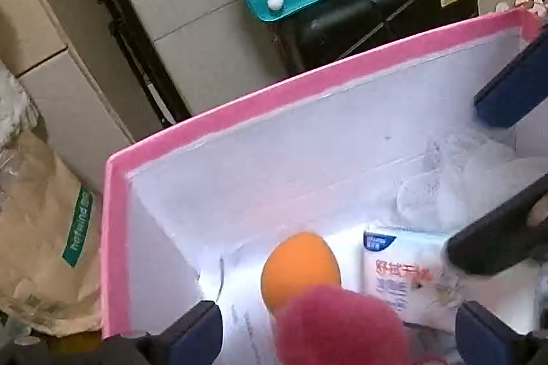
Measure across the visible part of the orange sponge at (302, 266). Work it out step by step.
Physical span ~ 3.8 cm
Edge pixels: (260, 286), (332, 252)
Span in the image = sqrt((332 - 260)**2 + (286 - 252)**2) = 80 px
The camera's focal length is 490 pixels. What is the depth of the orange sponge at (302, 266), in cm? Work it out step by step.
Depth = focal length * physical span / span in the image = 490 * 3.8 / 80 = 23.3 cm
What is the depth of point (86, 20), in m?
0.895
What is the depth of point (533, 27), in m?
0.194
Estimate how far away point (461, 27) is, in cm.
19.8
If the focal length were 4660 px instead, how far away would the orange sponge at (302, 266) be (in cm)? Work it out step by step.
Depth = focal length * physical span / span in the image = 4660 * 3.8 / 80 = 221.3 cm
